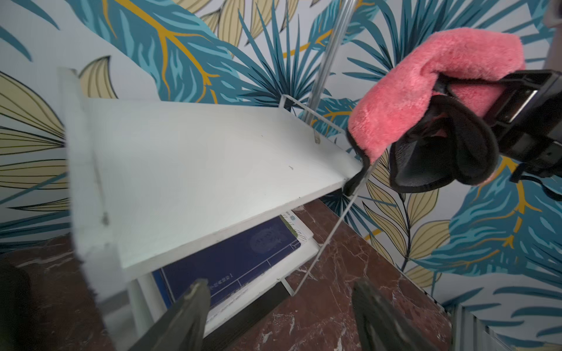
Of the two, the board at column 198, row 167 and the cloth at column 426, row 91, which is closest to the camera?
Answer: The board.
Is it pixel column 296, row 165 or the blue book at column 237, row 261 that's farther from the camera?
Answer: The blue book at column 237, row 261.
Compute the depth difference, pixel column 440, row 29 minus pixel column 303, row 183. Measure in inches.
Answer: Approx. 12.1 in.
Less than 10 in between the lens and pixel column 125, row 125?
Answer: Yep.
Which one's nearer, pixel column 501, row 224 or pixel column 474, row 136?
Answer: Pixel column 474, row 136.
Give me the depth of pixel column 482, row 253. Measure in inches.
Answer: Approx. 21.4 in.
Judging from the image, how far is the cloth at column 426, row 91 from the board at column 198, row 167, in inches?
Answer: Approx. 8.8 in.
